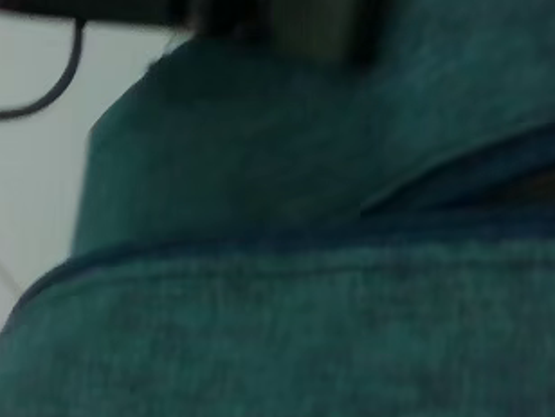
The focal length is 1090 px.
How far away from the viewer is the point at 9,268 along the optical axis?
139.5cm

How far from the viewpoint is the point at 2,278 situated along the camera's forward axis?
54.94 inches

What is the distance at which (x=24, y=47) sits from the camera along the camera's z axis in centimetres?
132.4

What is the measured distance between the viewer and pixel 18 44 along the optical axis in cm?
132.1

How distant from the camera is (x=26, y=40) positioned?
1.323 meters
